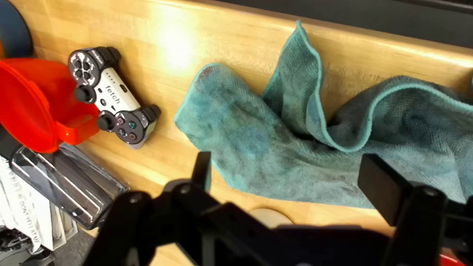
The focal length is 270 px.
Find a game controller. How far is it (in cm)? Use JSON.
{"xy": [110, 95], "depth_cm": 34.3}
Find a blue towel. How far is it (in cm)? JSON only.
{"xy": [281, 159], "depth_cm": 28.4}
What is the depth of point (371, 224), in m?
0.31
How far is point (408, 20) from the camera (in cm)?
98.5
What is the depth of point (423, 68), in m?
0.22
